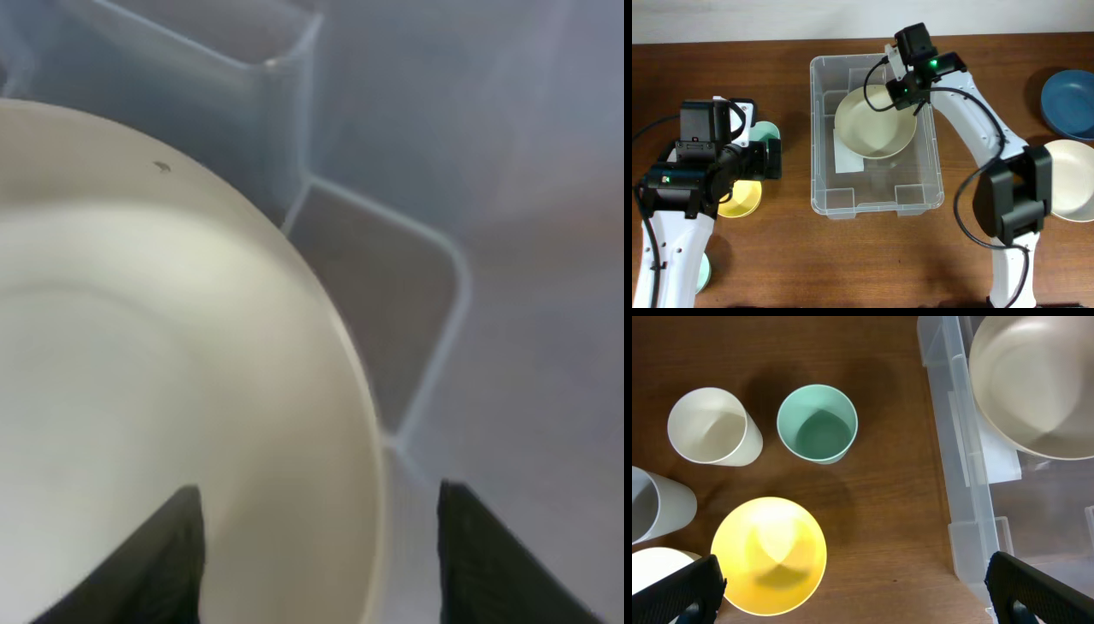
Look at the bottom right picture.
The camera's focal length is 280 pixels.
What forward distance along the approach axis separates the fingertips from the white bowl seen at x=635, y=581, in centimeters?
Around 14.3 centimeters to go.
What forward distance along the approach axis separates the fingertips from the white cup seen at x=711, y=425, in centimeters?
Around 24.2 centimeters to go.
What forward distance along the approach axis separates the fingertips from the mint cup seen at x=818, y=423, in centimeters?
Around 27.0 centimeters to go.
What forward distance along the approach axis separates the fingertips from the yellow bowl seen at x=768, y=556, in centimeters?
Around 18.0 centimeters to go.
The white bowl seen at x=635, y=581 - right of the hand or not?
No
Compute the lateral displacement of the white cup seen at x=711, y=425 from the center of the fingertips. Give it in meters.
0.170 meters to the left, more or less.
